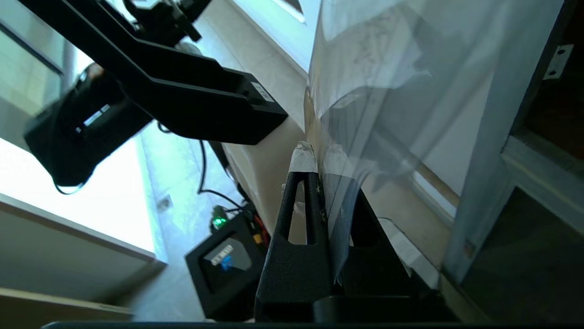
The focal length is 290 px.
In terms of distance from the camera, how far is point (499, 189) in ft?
1.391

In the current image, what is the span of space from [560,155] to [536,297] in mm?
372

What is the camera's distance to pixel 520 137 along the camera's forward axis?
0.339 meters

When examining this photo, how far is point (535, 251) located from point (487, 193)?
4.39 inches

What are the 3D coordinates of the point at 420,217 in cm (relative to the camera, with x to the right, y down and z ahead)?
(53.4, 21.0, 124.9)

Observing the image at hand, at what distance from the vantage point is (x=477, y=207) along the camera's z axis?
50.0 cm

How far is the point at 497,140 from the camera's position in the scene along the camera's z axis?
366 millimetres

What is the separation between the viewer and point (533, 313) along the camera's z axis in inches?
23.80

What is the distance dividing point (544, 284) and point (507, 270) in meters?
0.077

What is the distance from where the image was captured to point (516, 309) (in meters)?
0.658

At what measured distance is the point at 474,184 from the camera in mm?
466

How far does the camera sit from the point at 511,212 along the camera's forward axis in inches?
17.02

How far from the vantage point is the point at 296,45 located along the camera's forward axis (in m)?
1.761

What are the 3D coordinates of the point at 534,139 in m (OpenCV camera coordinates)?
(0.274, -0.033, 0.334)

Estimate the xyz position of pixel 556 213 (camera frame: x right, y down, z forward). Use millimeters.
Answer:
(318, 56, 355)
